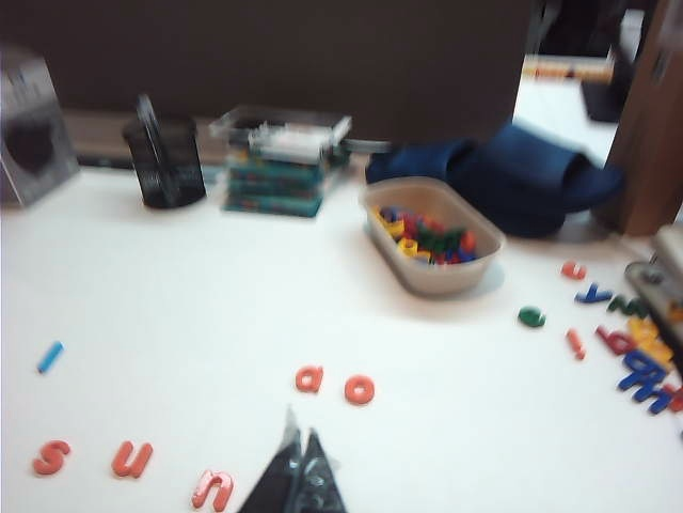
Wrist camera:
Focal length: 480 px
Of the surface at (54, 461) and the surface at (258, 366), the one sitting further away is the surface at (258, 366).
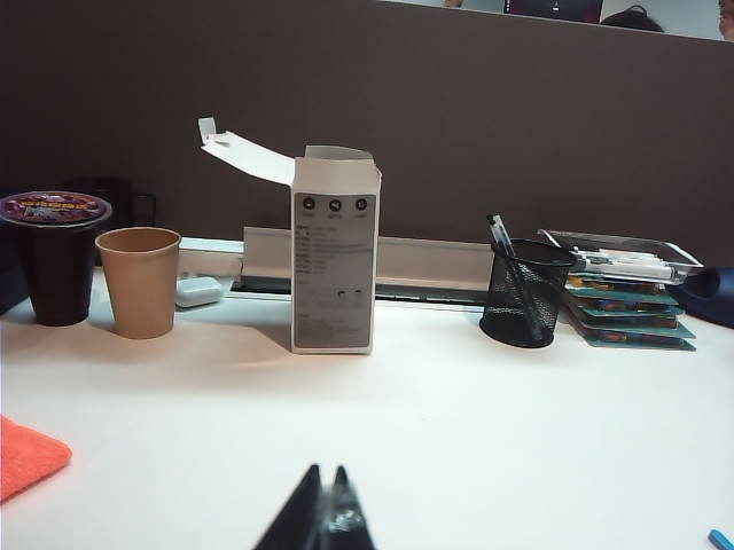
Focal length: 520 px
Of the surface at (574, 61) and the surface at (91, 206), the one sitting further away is the surface at (574, 61).
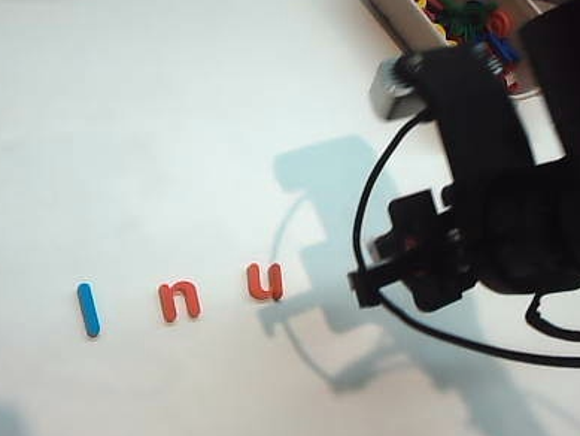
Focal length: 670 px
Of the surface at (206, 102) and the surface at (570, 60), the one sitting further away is the surface at (206, 102).
